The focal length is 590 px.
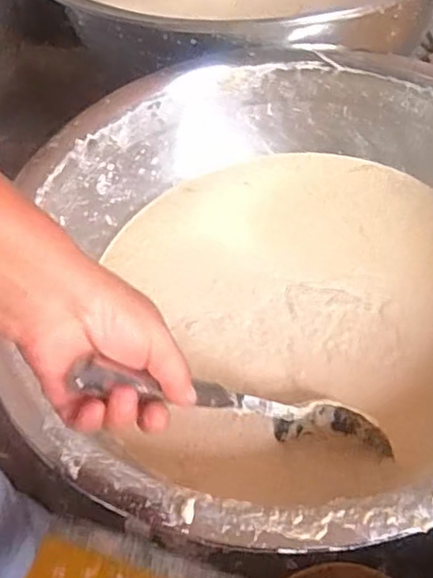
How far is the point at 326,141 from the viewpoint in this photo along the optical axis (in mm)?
756

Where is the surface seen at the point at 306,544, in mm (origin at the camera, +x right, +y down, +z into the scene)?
(58, 162, 380)

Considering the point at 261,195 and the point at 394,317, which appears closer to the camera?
the point at 394,317

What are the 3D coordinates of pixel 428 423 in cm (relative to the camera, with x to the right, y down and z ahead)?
(19.4, 12.2, 52.6)

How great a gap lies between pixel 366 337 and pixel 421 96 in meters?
0.291

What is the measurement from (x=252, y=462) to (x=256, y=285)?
7.58 inches

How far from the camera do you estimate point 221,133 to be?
754 mm

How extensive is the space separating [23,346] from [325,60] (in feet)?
1.733

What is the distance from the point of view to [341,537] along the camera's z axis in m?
0.380

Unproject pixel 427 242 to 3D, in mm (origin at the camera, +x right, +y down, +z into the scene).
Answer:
(242, -53, 654)

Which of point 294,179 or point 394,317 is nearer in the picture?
point 394,317

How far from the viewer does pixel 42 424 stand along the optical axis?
1.497ft

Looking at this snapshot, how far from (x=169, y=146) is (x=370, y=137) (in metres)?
0.254

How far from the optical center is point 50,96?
7.284 ft

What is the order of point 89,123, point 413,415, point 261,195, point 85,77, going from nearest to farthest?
point 413,415
point 89,123
point 261,195
point 85,77

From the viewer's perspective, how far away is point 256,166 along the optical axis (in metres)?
0.765

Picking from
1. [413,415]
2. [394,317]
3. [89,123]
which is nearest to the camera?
[413,415]

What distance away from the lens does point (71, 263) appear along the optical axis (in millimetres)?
321

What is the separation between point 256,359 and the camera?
0.596 m

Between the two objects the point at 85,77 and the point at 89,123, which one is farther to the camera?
the point at 85,77

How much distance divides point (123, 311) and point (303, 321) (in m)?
0.313

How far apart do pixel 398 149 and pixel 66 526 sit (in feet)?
1.811

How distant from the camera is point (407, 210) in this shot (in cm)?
69.0
